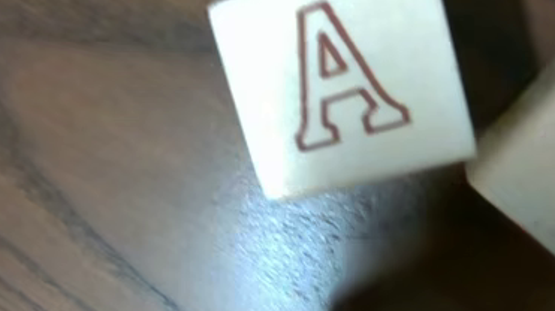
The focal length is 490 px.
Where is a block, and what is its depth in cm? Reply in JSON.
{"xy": [334, 44], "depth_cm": 6.3}
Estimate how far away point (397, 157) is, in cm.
6.4
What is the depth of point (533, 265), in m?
0.091
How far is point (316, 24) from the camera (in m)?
0.063
